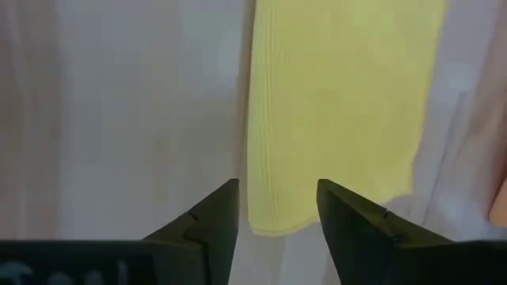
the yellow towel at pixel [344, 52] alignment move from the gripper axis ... right 5.0 centimeters, then up 5.3 centimeters
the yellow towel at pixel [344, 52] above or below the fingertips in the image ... above
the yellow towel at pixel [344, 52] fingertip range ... 11.4 centimeters
